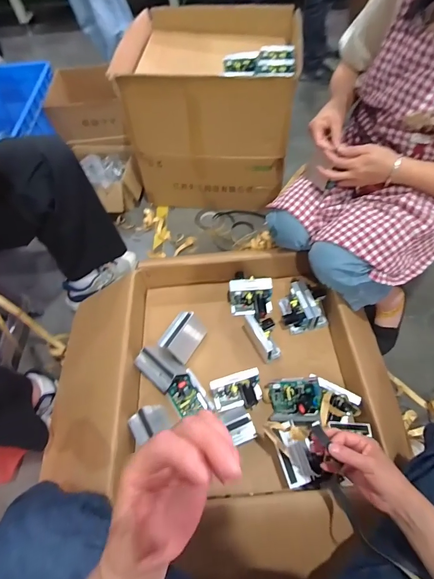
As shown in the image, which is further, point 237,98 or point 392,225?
point 237,98

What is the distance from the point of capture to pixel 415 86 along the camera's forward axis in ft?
2.03

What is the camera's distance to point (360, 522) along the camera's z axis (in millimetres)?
492

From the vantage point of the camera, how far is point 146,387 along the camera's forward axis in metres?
0.82

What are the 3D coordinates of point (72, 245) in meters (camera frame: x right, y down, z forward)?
(-0.421, -0.128, 0.954)

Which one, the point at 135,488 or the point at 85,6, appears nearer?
the point at 135,488

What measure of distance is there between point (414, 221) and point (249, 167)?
0.66 meters

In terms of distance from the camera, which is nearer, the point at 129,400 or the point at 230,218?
the point at 129,400

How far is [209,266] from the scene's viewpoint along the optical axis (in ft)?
3.11

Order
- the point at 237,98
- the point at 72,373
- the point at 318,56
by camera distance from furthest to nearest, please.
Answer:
the point at 318,56
the point at 237,98
the point at 72,373

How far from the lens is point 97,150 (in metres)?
1.42

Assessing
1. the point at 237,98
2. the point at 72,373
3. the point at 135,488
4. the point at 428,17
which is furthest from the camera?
the point at 237,98

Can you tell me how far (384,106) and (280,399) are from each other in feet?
2.17

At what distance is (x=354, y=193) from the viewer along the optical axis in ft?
2.60

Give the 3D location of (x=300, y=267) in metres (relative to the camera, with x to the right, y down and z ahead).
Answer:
(0.237, -0.063, 0.934)

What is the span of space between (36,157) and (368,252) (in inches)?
30.31

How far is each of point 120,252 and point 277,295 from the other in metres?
0.53

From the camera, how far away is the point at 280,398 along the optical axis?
743 millimetres

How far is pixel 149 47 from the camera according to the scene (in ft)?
4.06

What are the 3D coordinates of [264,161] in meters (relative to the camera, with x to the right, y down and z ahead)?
(0.167, -0.448, 1.151)

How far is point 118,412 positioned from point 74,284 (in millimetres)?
537

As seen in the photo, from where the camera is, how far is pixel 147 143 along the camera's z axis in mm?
1153

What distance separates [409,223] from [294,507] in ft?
1.95
